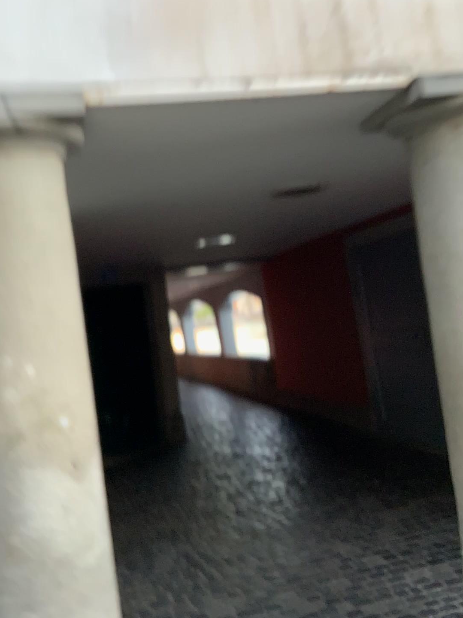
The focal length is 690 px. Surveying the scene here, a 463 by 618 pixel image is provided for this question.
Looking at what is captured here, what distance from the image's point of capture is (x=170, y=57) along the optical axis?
2245 mm

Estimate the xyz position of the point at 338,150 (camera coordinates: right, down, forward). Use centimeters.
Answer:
(56, -83, 362)

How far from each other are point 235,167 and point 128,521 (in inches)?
100

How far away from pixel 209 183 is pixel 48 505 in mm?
2436

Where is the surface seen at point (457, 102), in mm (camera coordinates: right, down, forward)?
(832, -759, 2524)

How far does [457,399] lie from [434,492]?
235cm

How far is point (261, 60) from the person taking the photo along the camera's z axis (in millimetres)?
2334

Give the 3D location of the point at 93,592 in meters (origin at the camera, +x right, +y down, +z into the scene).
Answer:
(-0.41, 0.85, 2.14)

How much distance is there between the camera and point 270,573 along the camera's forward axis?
372 cm

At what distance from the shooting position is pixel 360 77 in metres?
2.43

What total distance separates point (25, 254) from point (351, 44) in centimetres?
134

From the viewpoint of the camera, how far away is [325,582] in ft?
11.6

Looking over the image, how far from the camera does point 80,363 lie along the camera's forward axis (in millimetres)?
2231

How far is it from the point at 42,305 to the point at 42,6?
0.95 meters

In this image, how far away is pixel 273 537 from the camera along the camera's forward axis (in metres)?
4.22

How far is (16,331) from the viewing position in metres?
2.09

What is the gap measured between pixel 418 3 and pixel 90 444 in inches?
76.1

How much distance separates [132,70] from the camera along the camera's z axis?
2200 millimetres
